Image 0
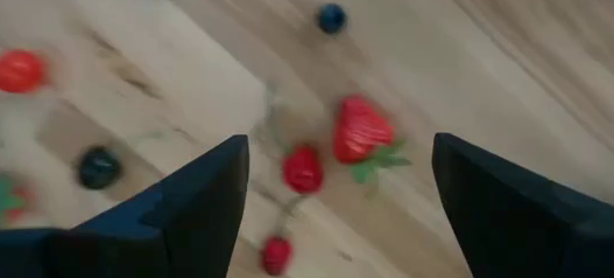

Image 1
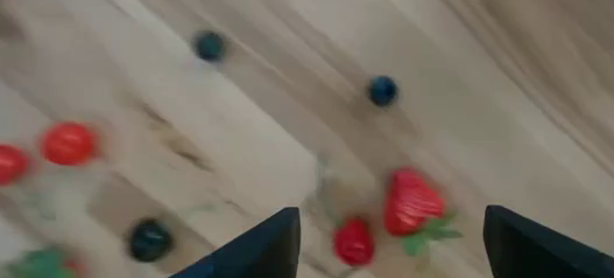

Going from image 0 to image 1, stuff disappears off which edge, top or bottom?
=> bottom
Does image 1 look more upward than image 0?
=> yes
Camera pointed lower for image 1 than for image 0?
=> no
